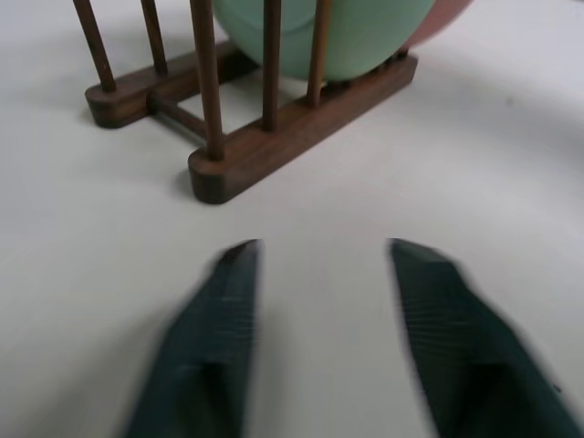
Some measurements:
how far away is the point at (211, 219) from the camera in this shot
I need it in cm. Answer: Estimated at 18 centimeters.
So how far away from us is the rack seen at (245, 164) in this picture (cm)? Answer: The depth is 19 centimeters.
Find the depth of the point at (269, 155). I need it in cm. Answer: Maybe 20 centimeters.
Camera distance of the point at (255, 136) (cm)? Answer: About 20 centimeters.
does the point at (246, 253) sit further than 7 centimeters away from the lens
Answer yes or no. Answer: Yes.
